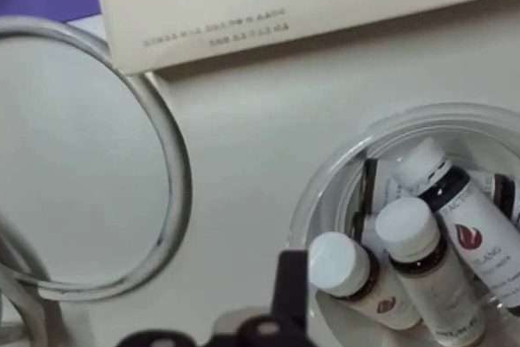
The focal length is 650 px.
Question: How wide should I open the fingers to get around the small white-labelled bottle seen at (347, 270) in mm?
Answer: about 21 millimetres

